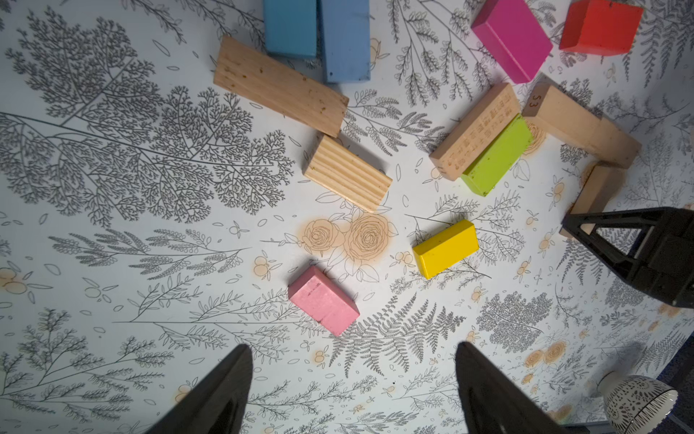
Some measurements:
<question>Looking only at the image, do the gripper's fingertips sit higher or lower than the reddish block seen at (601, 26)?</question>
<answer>lower</answer>
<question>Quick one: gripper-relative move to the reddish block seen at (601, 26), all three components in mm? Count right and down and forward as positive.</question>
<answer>193, -126, 166</answer>
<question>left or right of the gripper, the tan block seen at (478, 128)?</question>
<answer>right</answer>
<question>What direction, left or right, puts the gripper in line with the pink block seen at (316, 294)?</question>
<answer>left</answer>
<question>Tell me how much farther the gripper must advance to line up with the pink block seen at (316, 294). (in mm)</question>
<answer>85</answer>
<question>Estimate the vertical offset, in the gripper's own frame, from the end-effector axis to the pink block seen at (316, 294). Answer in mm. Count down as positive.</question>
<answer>53</answer>
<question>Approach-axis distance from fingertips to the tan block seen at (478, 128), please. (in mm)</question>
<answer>134</answer>
